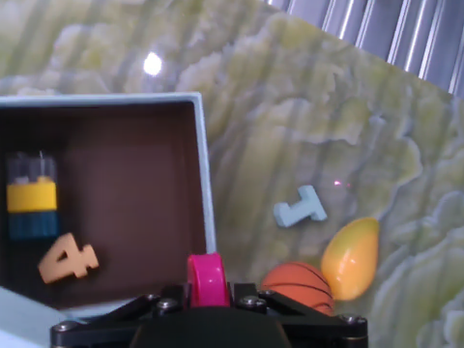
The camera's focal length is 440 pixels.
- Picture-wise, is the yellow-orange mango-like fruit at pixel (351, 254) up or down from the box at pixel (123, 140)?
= down
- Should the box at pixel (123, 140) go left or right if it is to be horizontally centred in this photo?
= right
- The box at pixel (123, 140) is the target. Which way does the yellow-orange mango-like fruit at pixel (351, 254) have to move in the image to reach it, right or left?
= left
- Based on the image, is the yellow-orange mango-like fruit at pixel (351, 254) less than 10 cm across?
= Yes.
